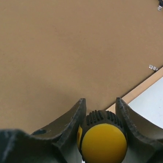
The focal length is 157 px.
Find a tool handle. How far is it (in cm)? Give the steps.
Position in the image: (103, 141)
Opposite edges: (77, 139), (126, 139)
Size in the image = 126 − 77 = 49 px
Real size ≈ 2.9 cm
Distance from the camera = focal length × real size / size in the image = 157 × 2.9 / 49 = 9.3 cm
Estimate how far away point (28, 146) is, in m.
0.041
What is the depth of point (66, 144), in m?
0.071
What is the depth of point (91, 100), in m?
0.267
